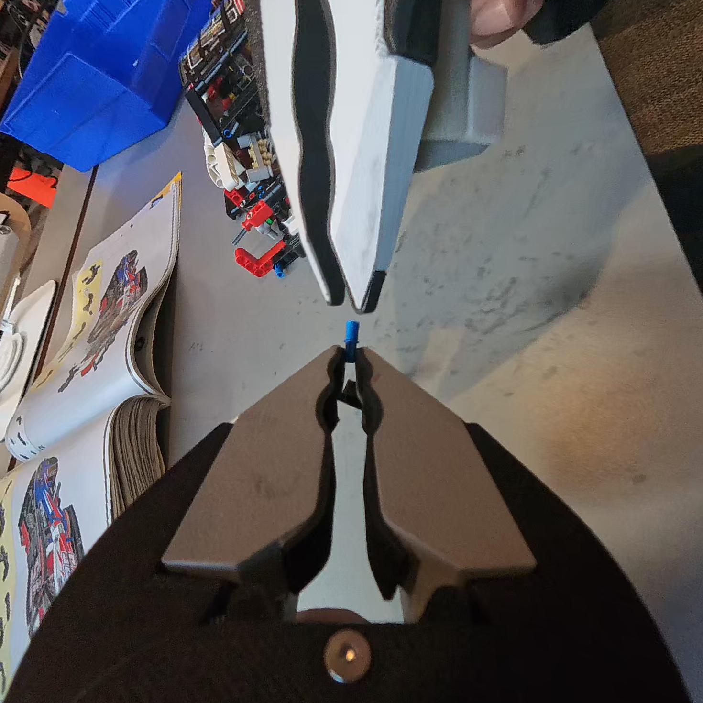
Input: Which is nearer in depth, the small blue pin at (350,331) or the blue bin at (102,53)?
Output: That's the small blue pin.
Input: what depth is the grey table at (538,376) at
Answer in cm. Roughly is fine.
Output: I'd estimate 15 centimetres.
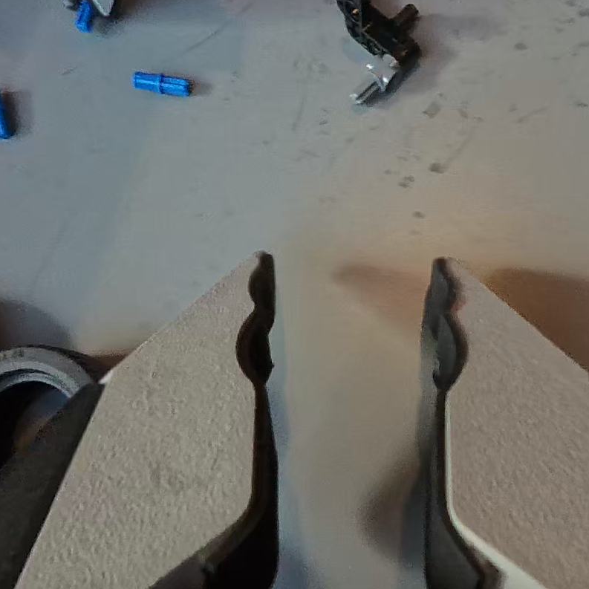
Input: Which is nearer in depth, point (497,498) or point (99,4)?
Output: That's point (497,498).
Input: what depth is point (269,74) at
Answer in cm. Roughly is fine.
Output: I'd estimate 18 centimetres.
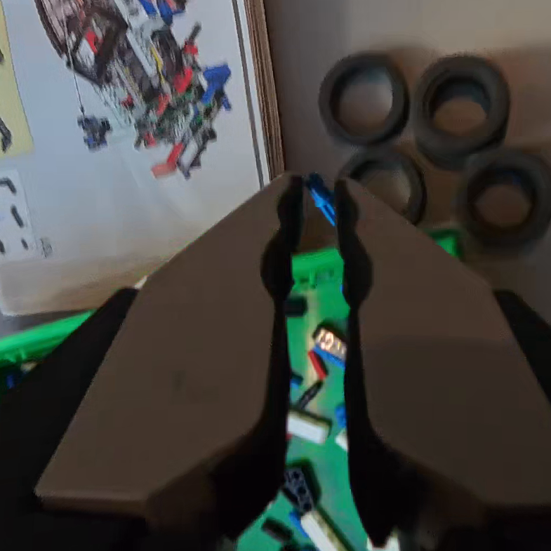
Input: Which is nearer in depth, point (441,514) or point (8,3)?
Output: That's point (441,514).
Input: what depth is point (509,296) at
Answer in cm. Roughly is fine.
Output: I'd estimate 9 centimetres.
